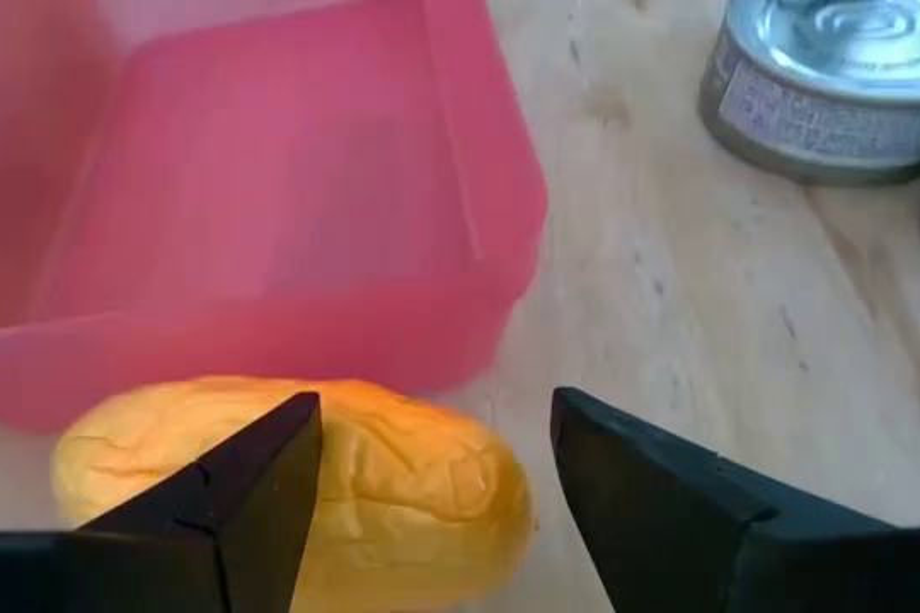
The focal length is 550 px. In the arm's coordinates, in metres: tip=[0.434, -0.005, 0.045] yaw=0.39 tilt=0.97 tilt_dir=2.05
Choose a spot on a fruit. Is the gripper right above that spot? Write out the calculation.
Fruit: pixel (377, 494)
Where the gripper would land: (432, 408)
Error right in the picture ≈ -0.010 m
Error up in the picture ≈ -0.019 m
Picture right, in the arm's axes = (cos(yaw), sin(yaw)) = (cos(0.39), sin(0.39)) = (0.925, 0.380)
Picture up, in the arm's axes = (-sin(yaw), cos(yaw)) = (-0.380, 0.925)
Move = error right × picture right + error up × picture up = -0.010 × (0.925, 0.380) + (-0.019) × (-0.380, 0.925) = (-0.002, -0.021) m
Target = tip + move = (0.434, -0.005) + (-0.002, -0.021) = (0.432, -0.026) m
Length of the move = √((-0.002)² + (-0.021)²) = 0.021 m
Lined up (within 0.02 m)? 0.021 ≥ 0.02, so no
